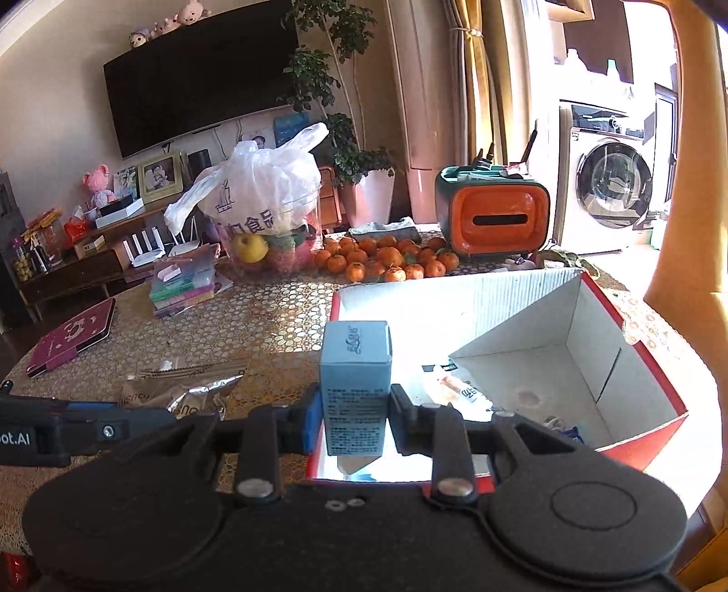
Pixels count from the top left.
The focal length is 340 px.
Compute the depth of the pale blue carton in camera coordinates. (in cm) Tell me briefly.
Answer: In camera coordinates, the pale blue carton has a depth of 12.3 centimetres.
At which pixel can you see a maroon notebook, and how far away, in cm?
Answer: (73, 336), 53.0 centimetres
